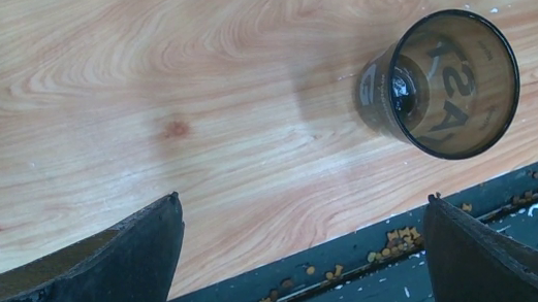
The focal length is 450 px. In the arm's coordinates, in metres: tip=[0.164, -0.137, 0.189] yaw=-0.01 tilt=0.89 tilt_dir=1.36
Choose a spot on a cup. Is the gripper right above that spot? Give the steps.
Cup: at (439, 85)
Going straight down, the gripper lands at: (241, 170)
Gap right in the image ~ 0.142 m
Gap up in the image ~ 0.065 m
Image right, in the arm's axes = (cos(yaw), sin(yaw)) = (cos(-0.01), sin(-0.01)) = (1.000, -0.010)
Image up, in the arm's axes = (-sin(yaw), cos(yaw)) = (0.010, 1.000)
Move = gap right * image right + gap up * image up = 0.142 * (1.000, -0.010) + 0.065 * (0.010, 1.000) = (0.143, 0.064) m
Goal = tip + move = (0.164, -0.137) + (0.143, 0.064) = (0.307, -0.073) m
Distance to move = sqrt(0.143**2 + 0.064**2) = 0.157 m
Lined up (within 0.02 m)? 0.157 >= 0.02, so no
